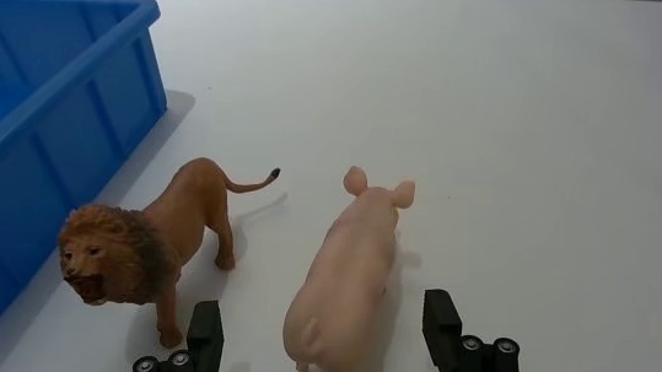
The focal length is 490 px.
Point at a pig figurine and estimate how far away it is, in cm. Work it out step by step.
Location: (349, 260)
Endpoints: (307, 275), (383, 295)
Apparent size = √((383 − 307)² + (295 − 275)²) = 79 px
Actual size ≈ 3.0 cm
Distance from the camera = focal length × actual size / apparent size = 490 × 3.0 / 79 = 18.6 cm
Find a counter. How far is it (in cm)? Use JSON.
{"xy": [570, 112], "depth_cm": 31.1}
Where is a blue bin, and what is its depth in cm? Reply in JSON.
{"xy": [4, 100], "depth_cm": 33.9}
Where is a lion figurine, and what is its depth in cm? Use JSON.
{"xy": [152, 242], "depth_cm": 16.9}
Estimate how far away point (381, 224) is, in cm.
19.7
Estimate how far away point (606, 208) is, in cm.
25.2
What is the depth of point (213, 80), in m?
0.357
